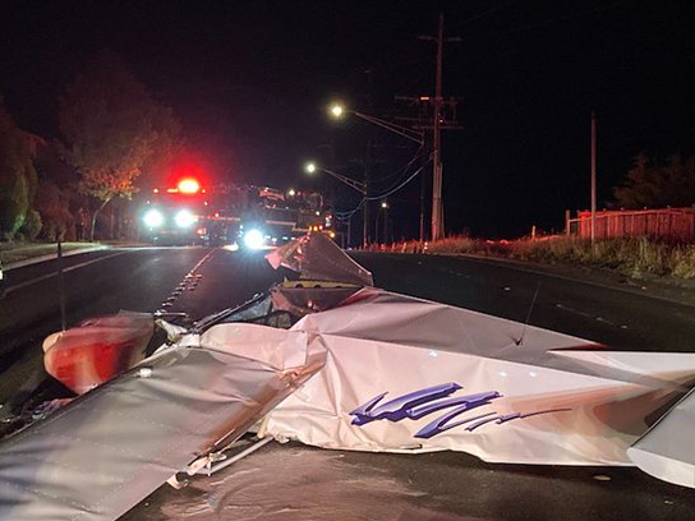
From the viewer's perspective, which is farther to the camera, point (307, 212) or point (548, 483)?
point (307, 212)

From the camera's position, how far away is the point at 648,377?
590cm

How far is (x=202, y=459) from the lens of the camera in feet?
20.6

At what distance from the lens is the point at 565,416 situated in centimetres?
627

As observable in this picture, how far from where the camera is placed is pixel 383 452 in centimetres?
705

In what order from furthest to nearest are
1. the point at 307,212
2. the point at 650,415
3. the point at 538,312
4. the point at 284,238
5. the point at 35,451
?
the point at 307,212
the point at 284,238
the point at 538,312
the point at 650,415
the point at 35,451

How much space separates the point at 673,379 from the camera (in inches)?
230

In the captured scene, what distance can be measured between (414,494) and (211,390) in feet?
4.35

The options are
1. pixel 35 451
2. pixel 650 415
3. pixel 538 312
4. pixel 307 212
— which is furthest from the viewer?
pixel 307 212

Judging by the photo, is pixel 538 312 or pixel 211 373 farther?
pixel 538 312

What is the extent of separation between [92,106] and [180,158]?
1206 cm

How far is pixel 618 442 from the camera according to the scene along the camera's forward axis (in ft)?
20.3

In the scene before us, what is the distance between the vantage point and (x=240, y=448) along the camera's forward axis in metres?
6.94

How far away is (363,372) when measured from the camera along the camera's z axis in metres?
6.52

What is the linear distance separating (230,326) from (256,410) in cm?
60

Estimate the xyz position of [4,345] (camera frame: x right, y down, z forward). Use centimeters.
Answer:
(-382, 95, 1262)

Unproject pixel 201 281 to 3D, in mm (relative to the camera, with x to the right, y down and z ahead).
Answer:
(-2838, 419, 22043)

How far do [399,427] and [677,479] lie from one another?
2.01 metres

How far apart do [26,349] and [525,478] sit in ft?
23.6

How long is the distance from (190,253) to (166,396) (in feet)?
97.1

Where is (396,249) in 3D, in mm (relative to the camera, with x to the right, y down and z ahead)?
(2299, -483, 52966)

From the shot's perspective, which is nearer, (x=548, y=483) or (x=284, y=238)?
(x=548, y=483)

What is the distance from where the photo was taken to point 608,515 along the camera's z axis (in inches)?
238
